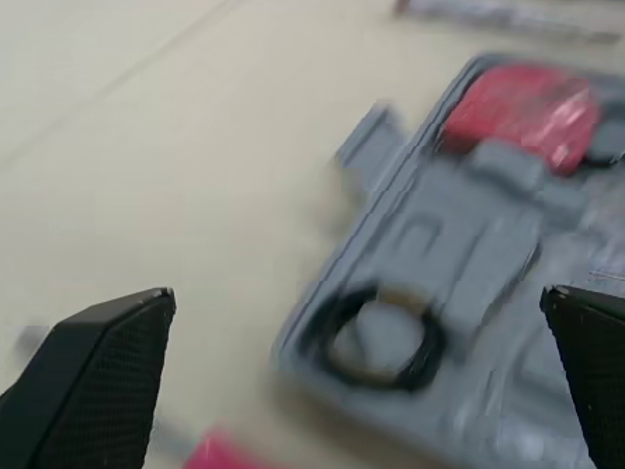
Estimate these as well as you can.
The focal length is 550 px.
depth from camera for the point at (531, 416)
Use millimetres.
167 mm.
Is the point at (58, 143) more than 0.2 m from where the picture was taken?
Yes.
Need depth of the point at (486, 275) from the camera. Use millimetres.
201 mm.
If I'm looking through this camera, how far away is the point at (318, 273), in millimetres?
220 mm.
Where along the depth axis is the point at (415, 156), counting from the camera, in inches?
9.6 in.
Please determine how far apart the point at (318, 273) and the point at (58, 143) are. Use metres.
0.174 m.
